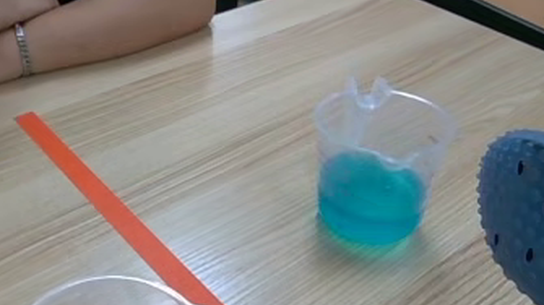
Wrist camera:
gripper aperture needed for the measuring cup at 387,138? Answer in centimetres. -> Around 7.9 centimeters
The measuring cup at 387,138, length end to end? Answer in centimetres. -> Around 11.7 centimeters
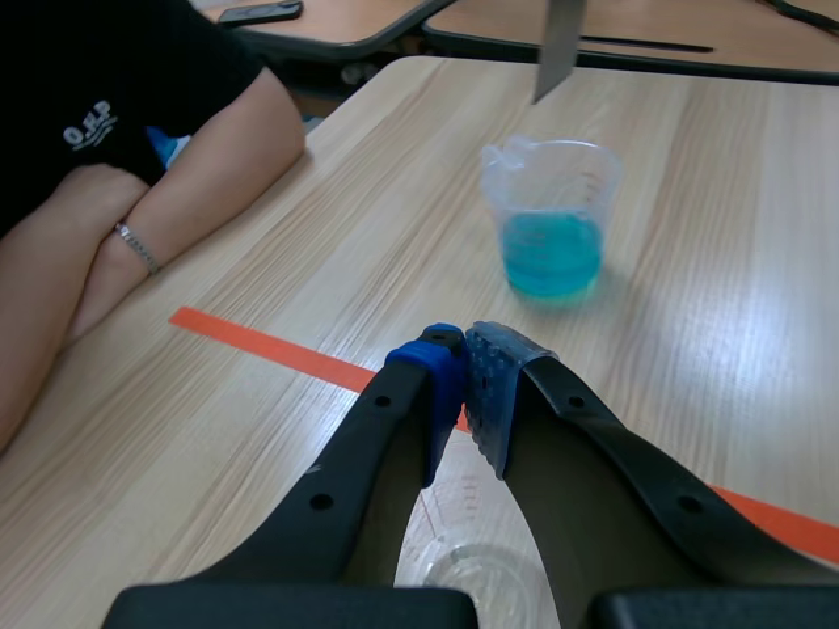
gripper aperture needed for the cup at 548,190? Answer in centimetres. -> Around 8.2 centimeters
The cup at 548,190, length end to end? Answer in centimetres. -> Around 11.9 centimeters
